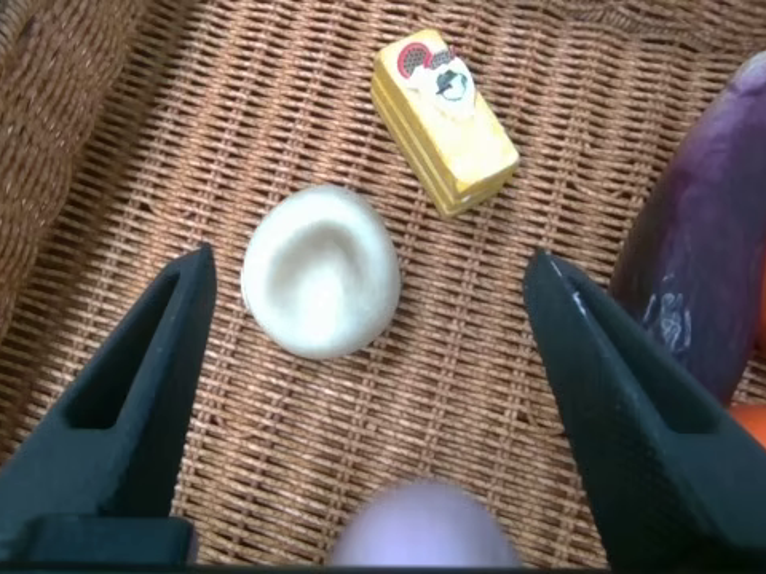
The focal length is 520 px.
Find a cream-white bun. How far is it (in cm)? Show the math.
Pixel: (321, 268)
Edge pixels: (265, 216), (380, 331)
Size in the image = sqrt((380 - 265)^2 + (331 - 216)^2) = 163 px
Actual size ≈ 5.8 cm
Depth = focal length * actual size / size in the image = 520 * 5.8 / 163 = 18.5 cm
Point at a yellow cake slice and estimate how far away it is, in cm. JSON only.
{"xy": [446, 125], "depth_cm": 18.5}
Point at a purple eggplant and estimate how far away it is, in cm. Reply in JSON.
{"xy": [718, 238], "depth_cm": 17.3}
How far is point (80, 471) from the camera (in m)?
0.070
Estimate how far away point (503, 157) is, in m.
0.184
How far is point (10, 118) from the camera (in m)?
0.177
